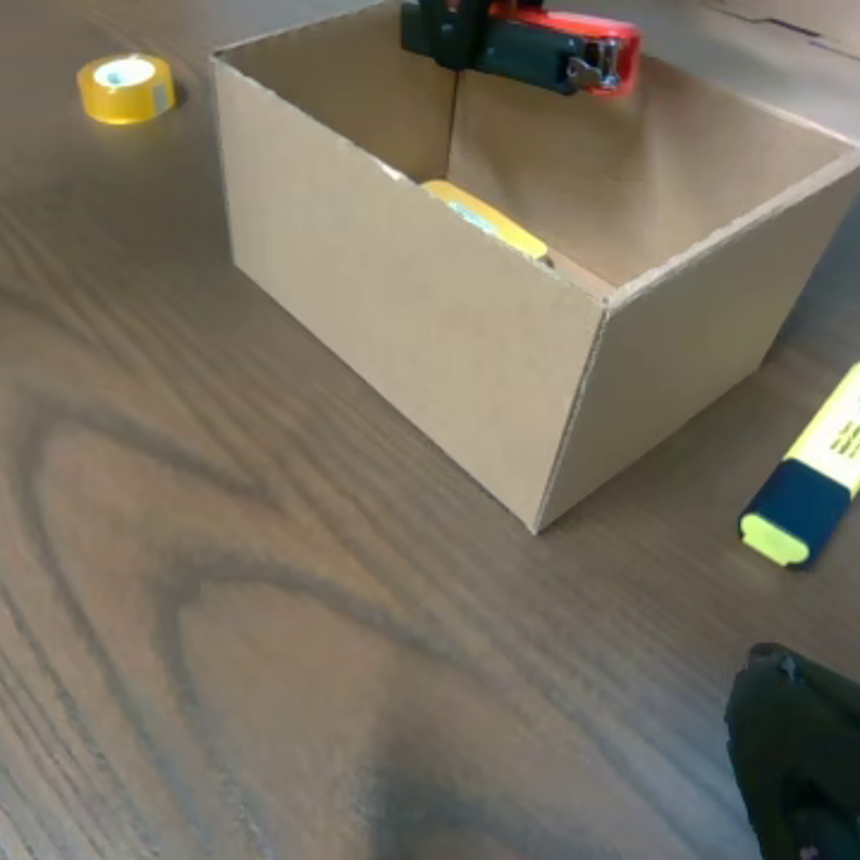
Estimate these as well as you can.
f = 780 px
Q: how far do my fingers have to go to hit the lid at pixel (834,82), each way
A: The move is 179 mm to the right, 69 mm up and 240 mm forward.
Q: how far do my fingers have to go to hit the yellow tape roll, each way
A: The move is 134 mm to the left, 67 mm up and 421 mm forward.
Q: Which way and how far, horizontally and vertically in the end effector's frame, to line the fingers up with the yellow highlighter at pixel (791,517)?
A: To center the yellow highlighter at pixel (791,517) on the tool axis, the gripper moves 145 mm to the right and 61 mm down.
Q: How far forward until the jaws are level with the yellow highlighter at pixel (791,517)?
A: 147 mm or so.
